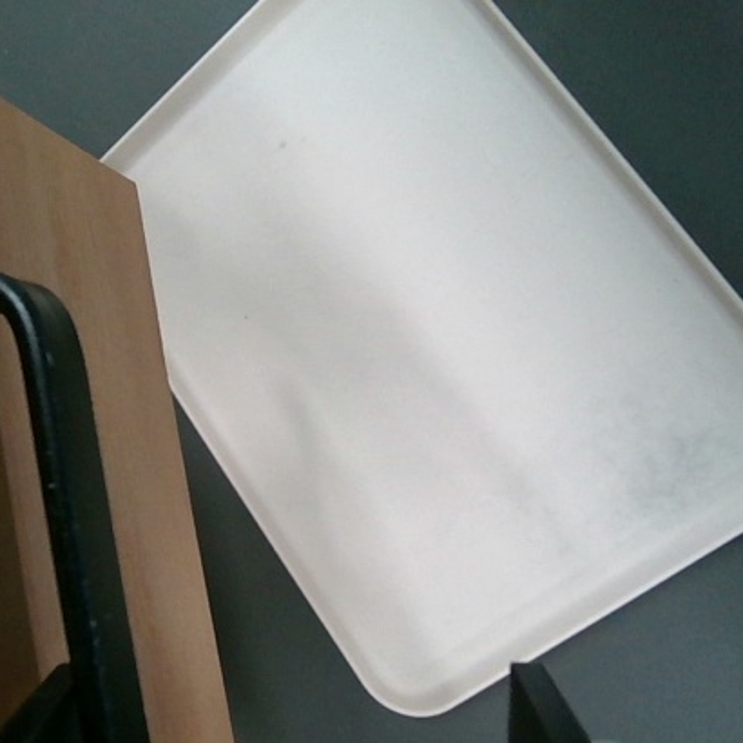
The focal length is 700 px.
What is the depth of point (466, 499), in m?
0.378
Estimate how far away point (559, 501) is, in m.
0.364
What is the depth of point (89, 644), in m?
0.128
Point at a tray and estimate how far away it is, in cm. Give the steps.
Pixel: (490, 403)
Edges: (215, 454), (638, 179)
Size in the image = √((638 - 215)² + (454 - 179)²) = 505 px
True size ≈ 27.2 cm
Distance from the camera = focal length × true size / size in the image = 700 × 27.2 / 505 = 37.7 cm
